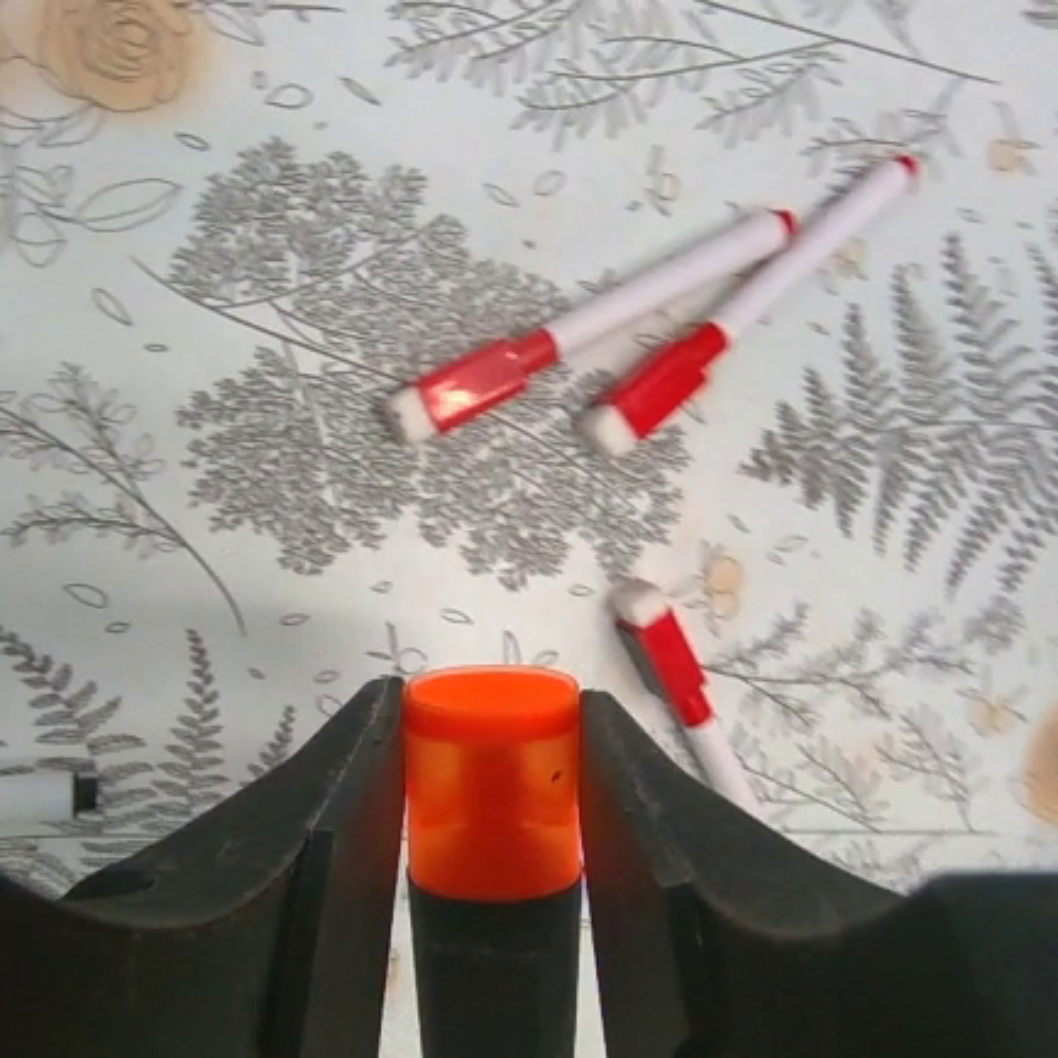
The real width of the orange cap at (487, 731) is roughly 1.8 centimeters.
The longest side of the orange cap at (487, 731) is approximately 3.4 centimeters.
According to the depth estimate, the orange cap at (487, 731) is 12.9 centimeters from the camera.
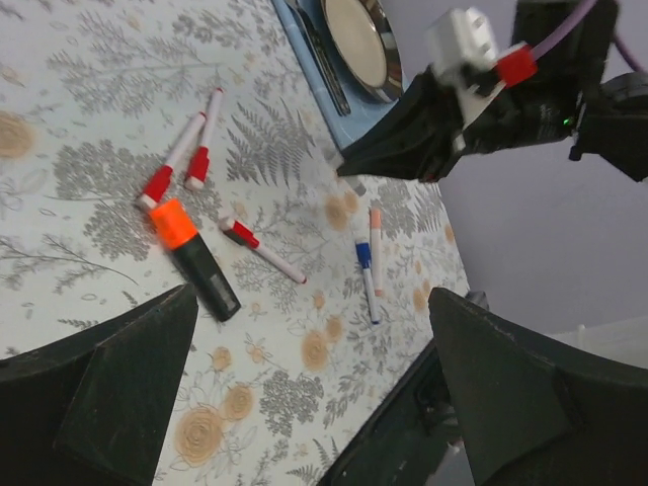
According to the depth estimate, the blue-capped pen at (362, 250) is 50.3 centimeters from the camera.
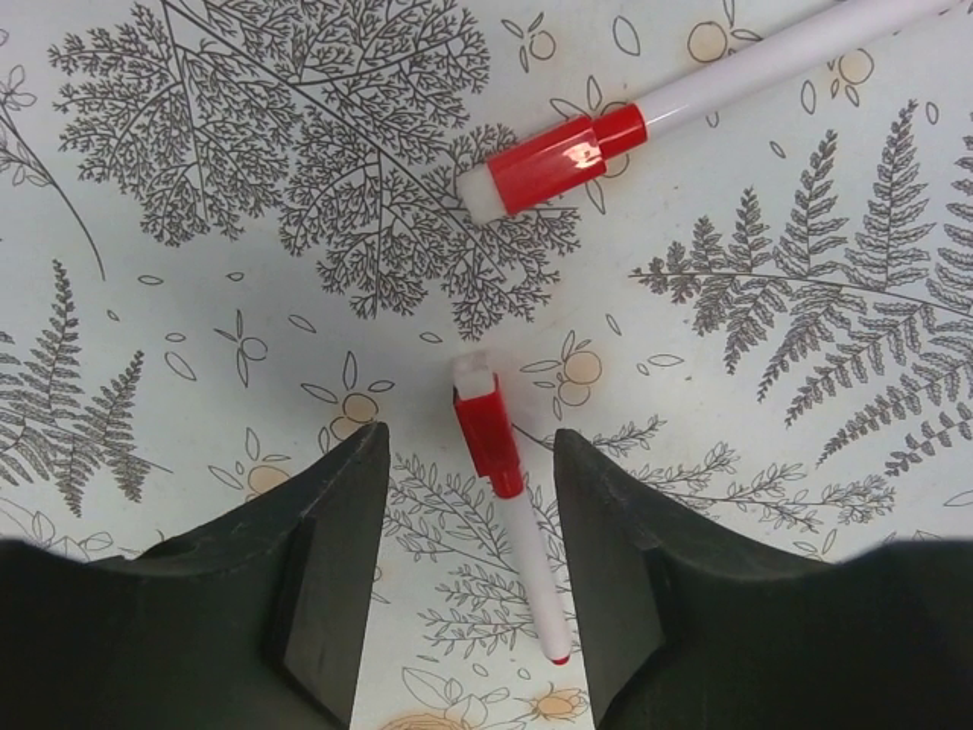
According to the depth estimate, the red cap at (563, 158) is 12.6 centimeters from the camera.
